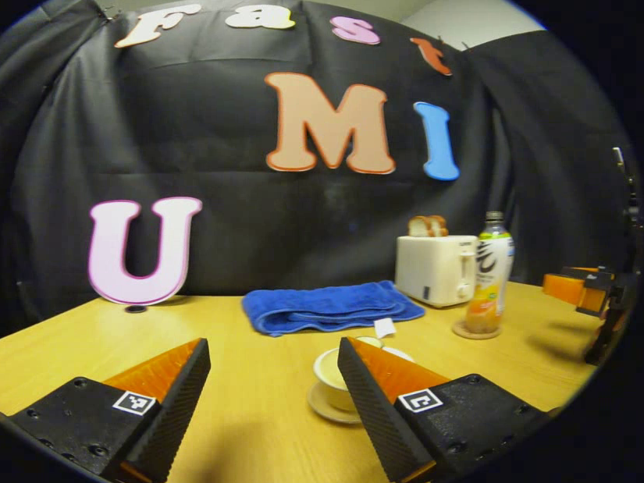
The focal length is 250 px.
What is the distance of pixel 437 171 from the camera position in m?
0.72

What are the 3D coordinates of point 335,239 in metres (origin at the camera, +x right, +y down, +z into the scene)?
(0.036, -0.005, 0.666)

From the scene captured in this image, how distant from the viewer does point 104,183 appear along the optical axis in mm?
448

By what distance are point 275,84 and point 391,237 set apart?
567mm

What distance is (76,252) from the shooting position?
400 mm

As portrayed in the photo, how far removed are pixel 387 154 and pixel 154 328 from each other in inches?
28.96

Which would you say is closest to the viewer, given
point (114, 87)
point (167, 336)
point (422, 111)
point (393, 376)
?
point (393, 376)

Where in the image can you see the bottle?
(491, 276)

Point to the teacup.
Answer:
(330, 374)

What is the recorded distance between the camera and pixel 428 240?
539mm

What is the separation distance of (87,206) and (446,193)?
1.07 meters

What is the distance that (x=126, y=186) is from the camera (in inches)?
18.80

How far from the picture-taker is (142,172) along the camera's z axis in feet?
1.61

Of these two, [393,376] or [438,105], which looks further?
[438,105]

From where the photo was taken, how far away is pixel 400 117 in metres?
0.67

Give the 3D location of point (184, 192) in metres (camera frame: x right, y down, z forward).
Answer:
(-0.335, -0.139, 0.536)

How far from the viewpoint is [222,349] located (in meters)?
0.31

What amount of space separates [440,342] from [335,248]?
0.41 meters

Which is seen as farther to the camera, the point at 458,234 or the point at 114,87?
the point at 458,234
